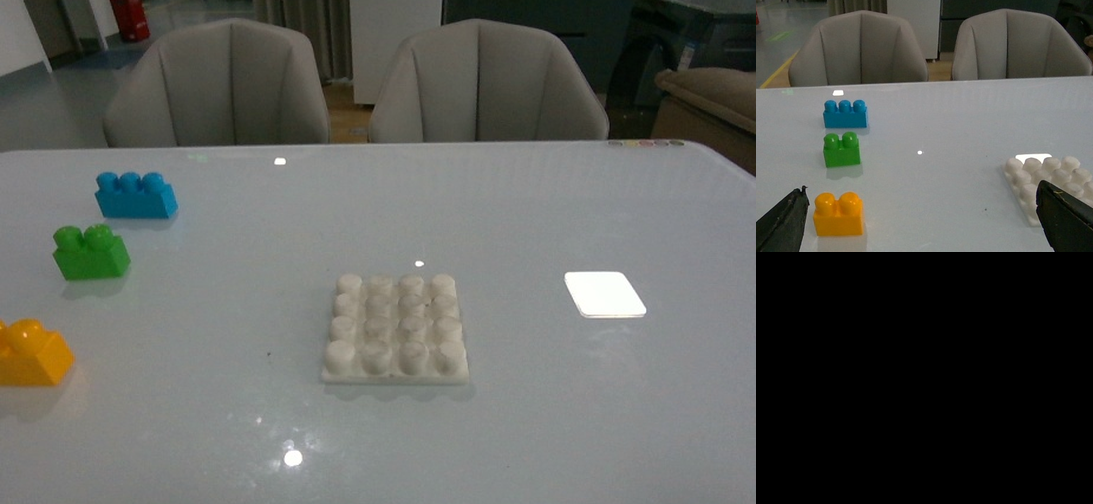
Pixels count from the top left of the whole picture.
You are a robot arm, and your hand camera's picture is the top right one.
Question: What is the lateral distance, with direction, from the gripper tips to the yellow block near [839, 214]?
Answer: Left 2.8 inches.

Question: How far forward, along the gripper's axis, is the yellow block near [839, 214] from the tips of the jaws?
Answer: 7.2 inches.

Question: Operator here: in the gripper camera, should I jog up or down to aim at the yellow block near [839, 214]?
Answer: Down.

